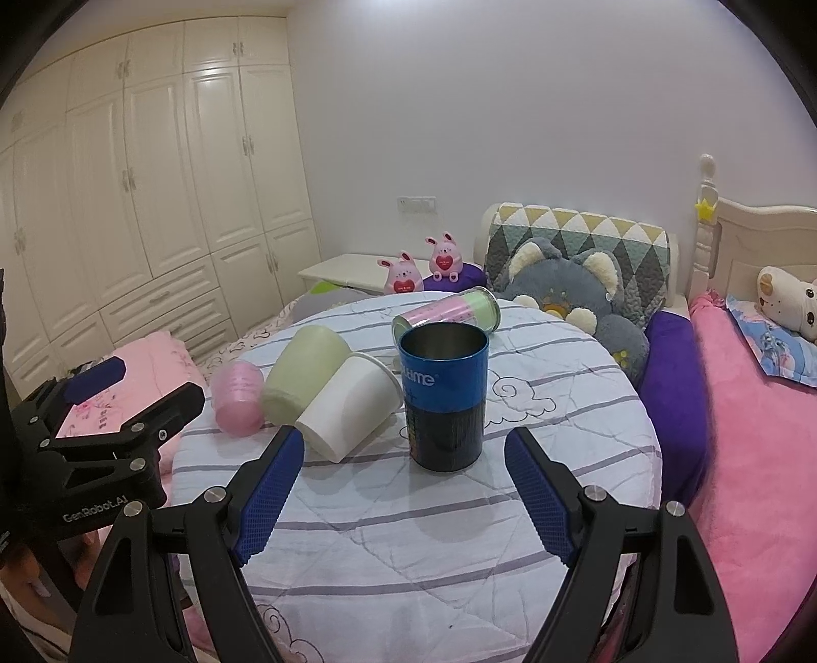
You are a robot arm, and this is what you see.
### Suppose the image is cut down the middle and the two halves trade places. Would the grey plush cat then sit in the left-hand half?
Yes.

### To approach the grey plush cat from the side facing the white paper cup @ (361, 394), do I come in from the right or left, in the camera view?
Left.

